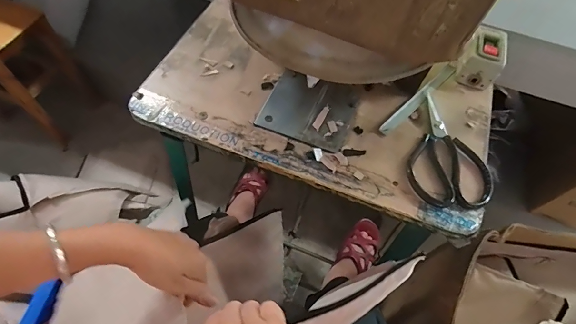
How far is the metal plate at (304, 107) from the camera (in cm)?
47.2
